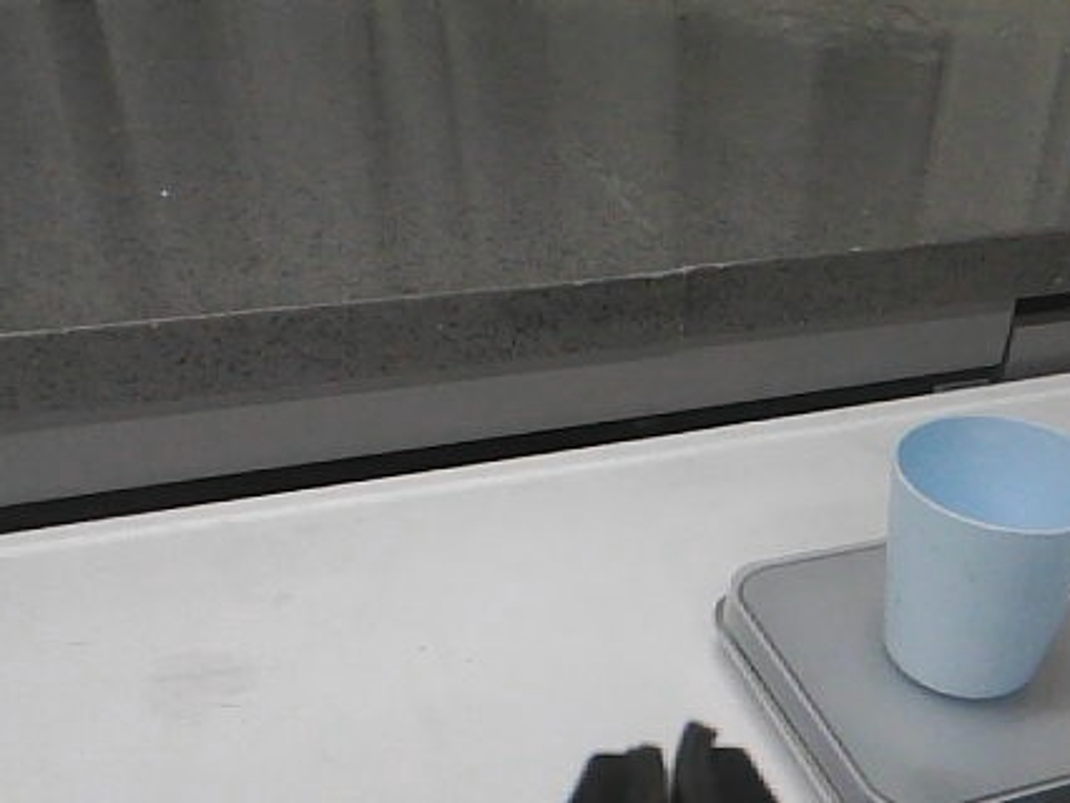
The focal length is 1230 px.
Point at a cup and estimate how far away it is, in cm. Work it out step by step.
Location: (1000, 500)
Edges: (980, 697), (1012, 420)
Size in the image = sqrt((1012 - 980)^2 + (697 - 420)^2) = 279 px
Real size: about 10.1 cm
Distance = focal length * real size / size in the image = 1230 * 10.1 / 279 = 44.5 cm
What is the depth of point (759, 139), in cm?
79.5
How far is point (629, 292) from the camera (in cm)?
60.0
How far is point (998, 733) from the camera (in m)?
0.435
